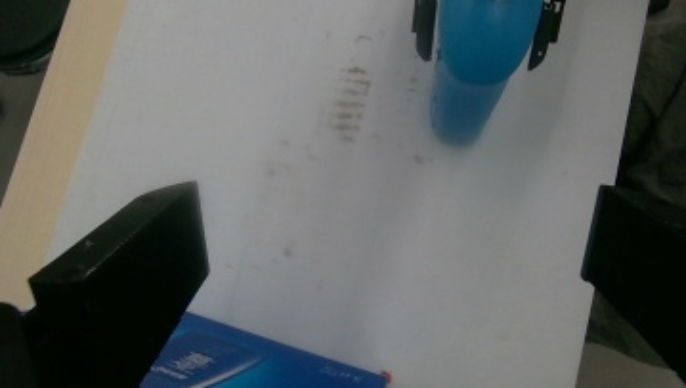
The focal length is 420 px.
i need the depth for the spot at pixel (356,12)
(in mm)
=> Looks like 396 millimeters.
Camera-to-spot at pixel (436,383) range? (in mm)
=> About 342 millimeters.
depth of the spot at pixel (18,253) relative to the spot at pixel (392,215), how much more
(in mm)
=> Just about 76 millimeters.
